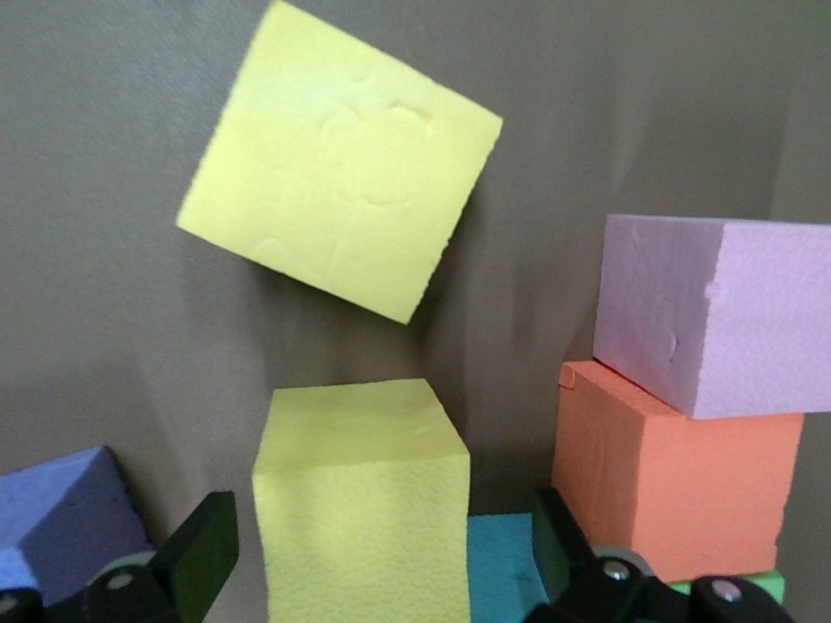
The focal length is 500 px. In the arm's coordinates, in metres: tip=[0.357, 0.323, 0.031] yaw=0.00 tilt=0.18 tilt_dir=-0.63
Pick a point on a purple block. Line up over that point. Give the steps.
Purple block: at (714, 310)
Spot straight below the gripper: (385, 496)
Gap right in the image ~ 0.096 m
Gap up in the image ~ 0.063 m
Image right, in the arm's axes = (cos(yaw), sin(yaw)) = (cos(0.00), sin(0.00)) = (1.000, 0.000)
Image up, in the arm's axes = (-sin(yaw), cos(yaw)) = (0.000, 1.000)
Move = gap right * image right + gap up * image up = 0.096 * (1.000, 0.000) + 0.063 * (0.000, 1.000) = (0.096, 0.063) m
Target = tip + move = (0.357, 0.323) + (0.096, 0.063) = (0.453, 0.386) m
Distance to move = sqrt(0.096**2 + 0.063**2) = 0.115 m
Already lined up (within 0.02 m)? 0.115 >= 0.02, so no
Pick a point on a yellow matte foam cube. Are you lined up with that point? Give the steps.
Yellow matte foam cube: at (361, 467)
Spot straight below the gripper: (385, 496)
Gap right in the image ~ -0.007 m
Gap up in the image ~ 0.024 m
Image right, in the arm's axes = (cos(yaw), sin(yaw)) = (cos(0.00), sin(0.00)) = (1.000, 0.000)
Image up, in the arm's axes = (-sin(yaw), cos(yaw)) = (0.000, 1.000)
Move = gap right * image right + gap up * image up = -0.007 * (1.000, 0.000) + 0.024 * (0.000, 1.000) = (-0.007, 0.024) m
Target = tip + move = (0.357, 0.323) + (-0.007, 0.024) = (0.350, 0.347) m
Distance to move = sqrt((-0.007)**2 + 0.024**2) = 0.025 m
Lined up (within 0.02 m)? 0.025 >= 0.02, so no
